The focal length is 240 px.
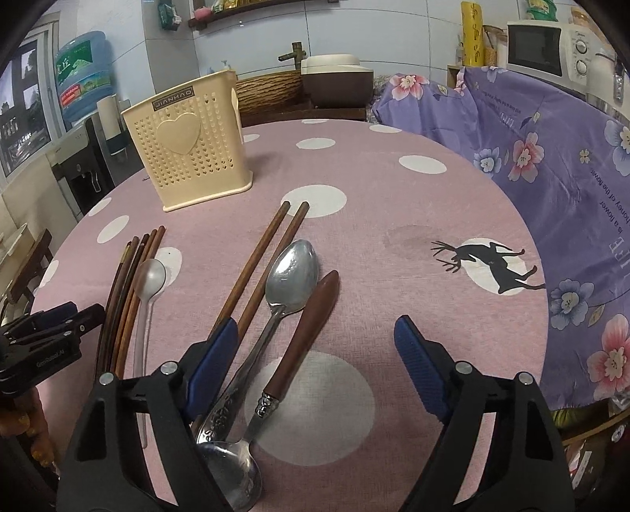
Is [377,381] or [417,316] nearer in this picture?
[377,381]

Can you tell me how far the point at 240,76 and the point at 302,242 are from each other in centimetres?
123.1

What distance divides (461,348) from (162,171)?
1.153 ft

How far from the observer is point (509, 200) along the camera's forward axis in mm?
233

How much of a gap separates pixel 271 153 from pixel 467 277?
0.36 meters

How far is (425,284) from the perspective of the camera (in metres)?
0.16

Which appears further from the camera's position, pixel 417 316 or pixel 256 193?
pixel 256 193

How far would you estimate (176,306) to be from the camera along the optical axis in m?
0.17

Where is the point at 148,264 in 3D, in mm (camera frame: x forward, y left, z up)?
(184, 154, -10)

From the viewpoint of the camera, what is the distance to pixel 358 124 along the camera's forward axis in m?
0.49

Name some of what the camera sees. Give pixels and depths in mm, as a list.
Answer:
- steel spoon [289, 281]: 160 mm
- brown-handled utensil [311, 319]: 143 mm

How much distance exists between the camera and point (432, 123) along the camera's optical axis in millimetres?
608

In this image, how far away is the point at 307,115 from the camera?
69.1cm

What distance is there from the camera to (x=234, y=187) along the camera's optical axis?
11.40 inches

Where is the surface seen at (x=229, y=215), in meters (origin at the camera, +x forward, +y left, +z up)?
(0.255, 0.095, 0.043)

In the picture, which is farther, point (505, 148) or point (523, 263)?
point (505, 148)

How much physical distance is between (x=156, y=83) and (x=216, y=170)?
2.882 ft

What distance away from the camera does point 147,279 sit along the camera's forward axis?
0.18m
